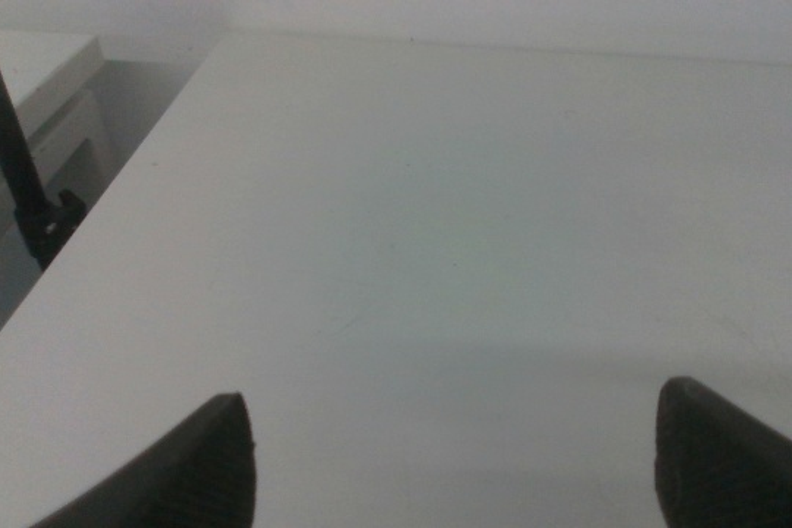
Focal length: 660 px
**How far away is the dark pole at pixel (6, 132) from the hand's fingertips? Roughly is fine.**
Around 394 millimeters

